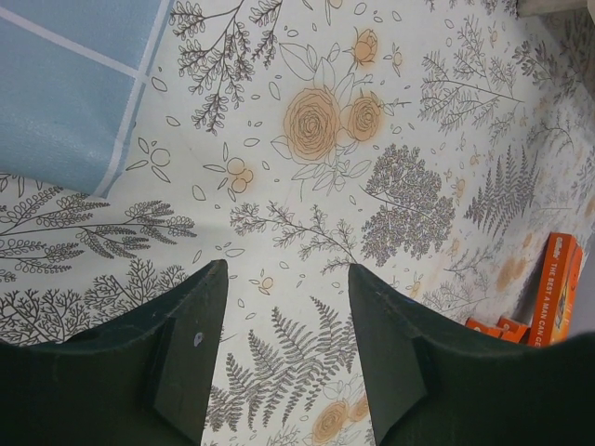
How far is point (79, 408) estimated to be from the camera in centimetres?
5.3

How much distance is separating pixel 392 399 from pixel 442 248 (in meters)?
0.266

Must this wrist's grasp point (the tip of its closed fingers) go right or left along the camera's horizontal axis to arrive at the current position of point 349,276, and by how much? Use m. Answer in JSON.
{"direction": "right", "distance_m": 0.026}

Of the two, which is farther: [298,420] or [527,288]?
[527,288]

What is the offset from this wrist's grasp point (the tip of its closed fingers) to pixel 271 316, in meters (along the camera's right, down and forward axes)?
(-0.010, 0.037, 0.072)

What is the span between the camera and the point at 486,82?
11.54 inches

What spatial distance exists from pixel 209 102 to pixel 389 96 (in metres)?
0.122

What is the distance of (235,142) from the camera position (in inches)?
6.87

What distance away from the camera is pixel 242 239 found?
0.193 meters

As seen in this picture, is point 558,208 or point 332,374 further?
point 558,208

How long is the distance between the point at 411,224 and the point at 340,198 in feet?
0.284

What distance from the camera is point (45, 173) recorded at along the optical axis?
0.404 feet

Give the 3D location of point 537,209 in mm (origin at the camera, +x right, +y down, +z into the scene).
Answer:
(305, -21, 445)

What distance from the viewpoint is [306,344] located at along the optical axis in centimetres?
25.0

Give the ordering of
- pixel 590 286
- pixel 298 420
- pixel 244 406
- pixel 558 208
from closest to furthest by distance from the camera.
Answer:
pixel 244 406, pixel 298 420, pixel 558 208, pixel 590 286

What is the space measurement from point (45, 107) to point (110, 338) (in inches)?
3.41

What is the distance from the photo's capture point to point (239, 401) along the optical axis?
0.227m

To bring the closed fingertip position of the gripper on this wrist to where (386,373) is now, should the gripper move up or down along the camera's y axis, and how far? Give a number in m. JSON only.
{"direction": "down", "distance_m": 0.019}

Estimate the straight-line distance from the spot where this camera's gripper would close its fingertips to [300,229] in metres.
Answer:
0.069

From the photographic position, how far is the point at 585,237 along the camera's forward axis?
622 millimetres

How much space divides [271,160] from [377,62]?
92 mm

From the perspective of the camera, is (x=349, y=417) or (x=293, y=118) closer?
(x=293, y=118)

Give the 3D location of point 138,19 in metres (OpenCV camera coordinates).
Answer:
(-0.053, -0.072, 0.125)

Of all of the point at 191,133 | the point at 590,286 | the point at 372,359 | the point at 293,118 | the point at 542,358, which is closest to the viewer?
the point at 542,358

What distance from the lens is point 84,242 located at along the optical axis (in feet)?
0.482

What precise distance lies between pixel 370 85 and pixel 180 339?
0.186 metres

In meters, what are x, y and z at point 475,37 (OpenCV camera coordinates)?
(0.137, -0.140, 0.267)
